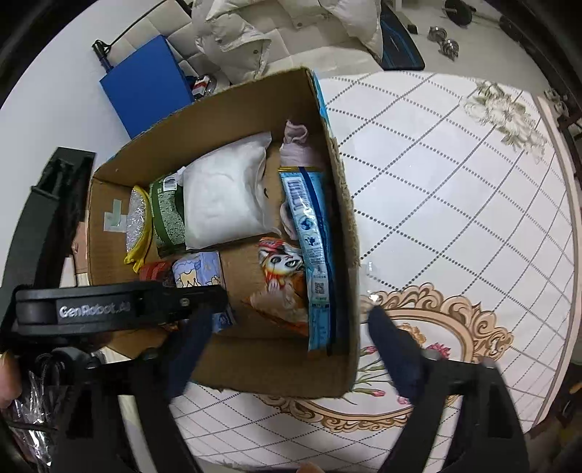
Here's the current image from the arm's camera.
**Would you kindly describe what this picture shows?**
A black gripper is held over an open box of assorted packets and bags, which sits on a table with a patterned white cover.

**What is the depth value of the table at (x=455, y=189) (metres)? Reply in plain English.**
Seen from the camera, the table at (x=455, y=189) lies at a depth of 0.202 meters.

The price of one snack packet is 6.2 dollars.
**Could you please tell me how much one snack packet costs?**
6.2 dollars

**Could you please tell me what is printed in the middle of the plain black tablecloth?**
The tablecloth is actually white, with an ornate floral design.

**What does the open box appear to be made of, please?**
The open box appears to be made of brown cardboard.

